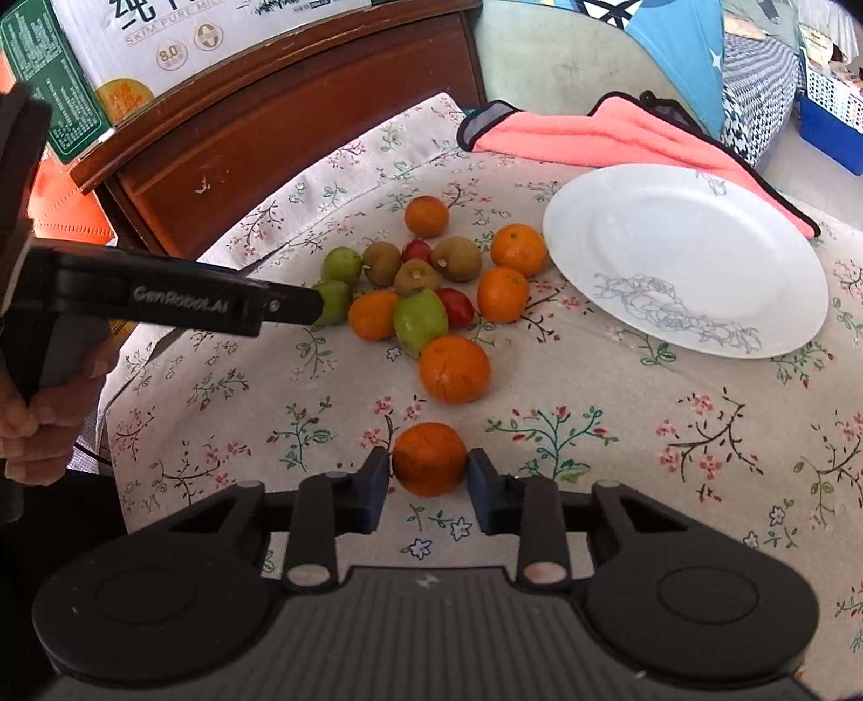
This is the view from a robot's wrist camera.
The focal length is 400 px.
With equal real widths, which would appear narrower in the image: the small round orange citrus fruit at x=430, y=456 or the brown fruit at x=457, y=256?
The brown fruit.

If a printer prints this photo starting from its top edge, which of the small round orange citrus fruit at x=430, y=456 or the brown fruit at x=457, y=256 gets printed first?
The brown fruit.

